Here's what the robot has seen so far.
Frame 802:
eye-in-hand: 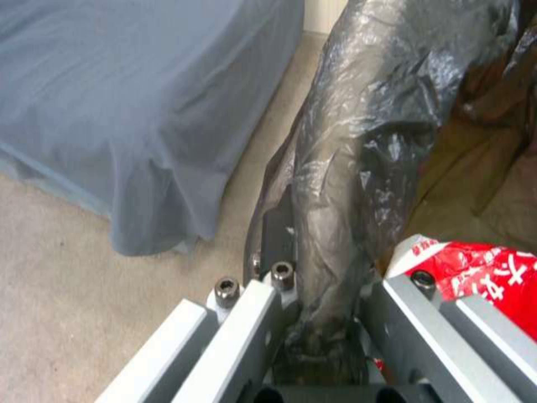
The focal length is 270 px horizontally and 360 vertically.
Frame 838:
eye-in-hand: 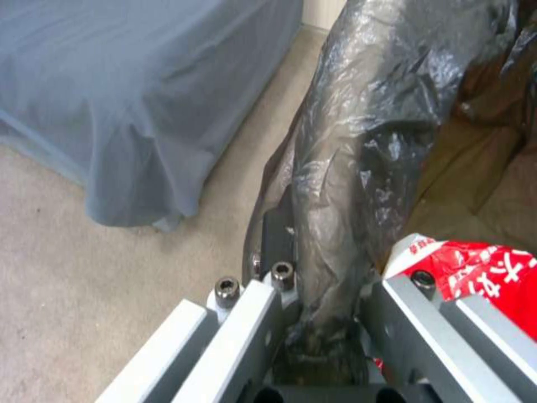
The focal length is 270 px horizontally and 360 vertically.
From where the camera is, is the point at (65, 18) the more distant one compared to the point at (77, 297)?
No.
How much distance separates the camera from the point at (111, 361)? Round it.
Approx. 45 centimeters.
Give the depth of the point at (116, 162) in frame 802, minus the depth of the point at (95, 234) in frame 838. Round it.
-22 centimeters.
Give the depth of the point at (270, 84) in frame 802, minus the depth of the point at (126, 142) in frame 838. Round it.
30 centimeters.
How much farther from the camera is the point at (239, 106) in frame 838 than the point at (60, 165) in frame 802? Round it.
18 centimeters.
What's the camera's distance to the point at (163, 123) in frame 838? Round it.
Approx. 37 centimeters.
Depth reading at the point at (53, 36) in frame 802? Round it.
Approx. 46 centimeters.
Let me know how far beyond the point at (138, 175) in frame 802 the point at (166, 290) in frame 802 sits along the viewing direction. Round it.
Approx. 19 centimeters.
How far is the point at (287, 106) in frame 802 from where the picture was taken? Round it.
Approx. 81 centimeters.
